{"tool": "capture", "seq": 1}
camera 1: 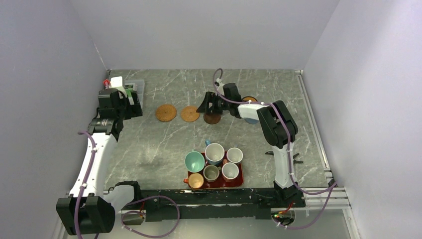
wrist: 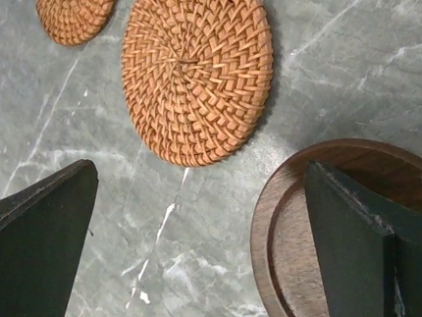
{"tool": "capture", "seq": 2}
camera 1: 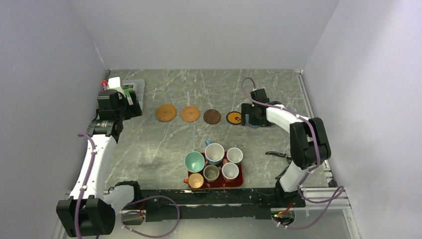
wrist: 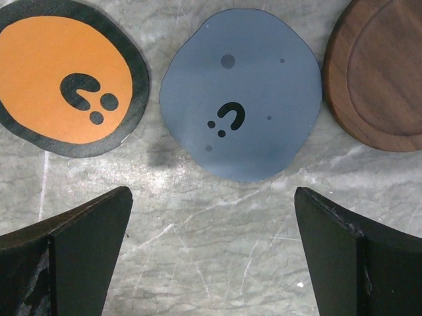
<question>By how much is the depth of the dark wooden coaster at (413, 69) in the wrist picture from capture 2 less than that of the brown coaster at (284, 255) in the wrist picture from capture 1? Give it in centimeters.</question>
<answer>2.9 centimetres</answer>
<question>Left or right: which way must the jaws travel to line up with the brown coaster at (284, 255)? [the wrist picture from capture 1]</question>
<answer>Right</answer>
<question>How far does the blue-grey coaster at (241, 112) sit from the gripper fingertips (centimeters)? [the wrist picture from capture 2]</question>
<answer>4.5 centimetres</answer>
